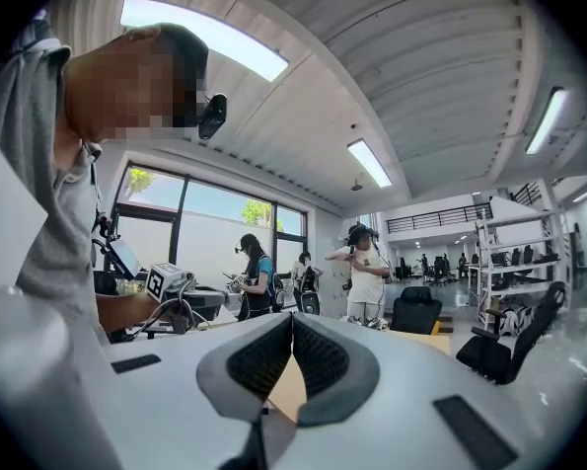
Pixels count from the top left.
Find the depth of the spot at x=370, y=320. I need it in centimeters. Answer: The camera is 98.3 cm from the spot at x=370, y=320.
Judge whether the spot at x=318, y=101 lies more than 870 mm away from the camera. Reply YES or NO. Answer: YES
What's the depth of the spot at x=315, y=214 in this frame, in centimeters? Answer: Approximately 336.0 cm.
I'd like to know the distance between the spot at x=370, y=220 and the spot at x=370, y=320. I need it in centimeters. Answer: Somewhere around 542.0 cm.
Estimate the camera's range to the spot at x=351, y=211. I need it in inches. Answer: Roughly 152.3 in.
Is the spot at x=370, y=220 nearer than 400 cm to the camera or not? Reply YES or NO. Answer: NO
